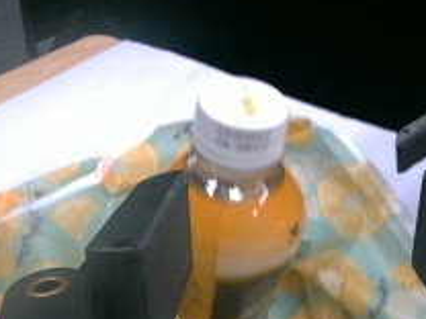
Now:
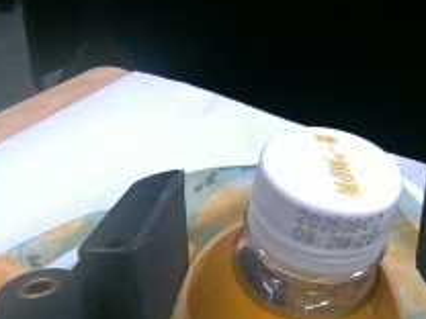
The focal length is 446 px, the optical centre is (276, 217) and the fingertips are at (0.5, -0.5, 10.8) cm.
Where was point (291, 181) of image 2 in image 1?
[216, 108]
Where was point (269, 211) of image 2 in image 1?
[203, 129]
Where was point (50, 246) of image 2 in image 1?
[53, 184]
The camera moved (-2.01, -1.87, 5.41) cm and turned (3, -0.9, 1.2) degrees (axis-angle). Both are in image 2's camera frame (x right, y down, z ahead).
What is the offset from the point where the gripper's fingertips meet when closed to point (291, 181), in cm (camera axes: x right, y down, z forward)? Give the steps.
In image 1: (216, 108)
Lens distortion: small
Corrected for the turn = (216, 108) rotated by (-3, 0.9, -1.2) degrees = (222, 134)
Shift in x = 222 - 291 = -69 px
Pixels from centre = 222 - 276 = -54 px
Depth = (focal length * move right - pixels from centre * move ahead) / shift = (446 * (-2.01) - (-54) * 5.41) / (-69) = (-896.46 - (-292.14)) / (-69) = -604.32 / (-69) = 8.8 cm
Right of the camera = (x - centre x) * depth / focal length = (291 - 276) * 8.8 / 446 = 0.3 cm
Down from the camera = (y - centre y) * depth / focal length = (181 - 217) * 8.8 / 446 = -0.7 cm
Offset = (right, down, depth) - fingertips = (0.3, -0.7, 8.8) - (0.5, -0.5, 10.8) = (-0.2, -0.2, -2.0) cm
Would the fingertips close on that exact spot? yes
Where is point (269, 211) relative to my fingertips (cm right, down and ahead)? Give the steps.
In image 1: (203, 129)
Lens distortion: small
Corrected for the turn = (203, 129) rotated by (-3, 0.9, -1.2) degrees = (209, 155)
Shift in x = 209 - 269 = -60 px
Pixels from centre = 209 - 276 = -67 px
Depth = (focal length * move right - pixels from centre * move ahead) / shift = (446 * (-2.01) - (-67) * 5.41) / (-60) = (-896.46 - (-362.47)) / (-60) = -533.99 / (-60) = 8.9 cm
Right of the camera = (x - centre x) * depth / focal length = (269 - 276) * 8.9 / 446 = -0.1 cm
Down from the camera = (y - centre y) * depth / focal length = (211 - 217) * 8.9 / 446 = -0.1 cm
Offset = (right, down, depth) - fingertips = (-0.1, -0.1, 8.9) - (0.5, -0.5, 10.8) = (-0.6, 0.4, -1.9) cm
Would the fingertips close on that exact spot? yes
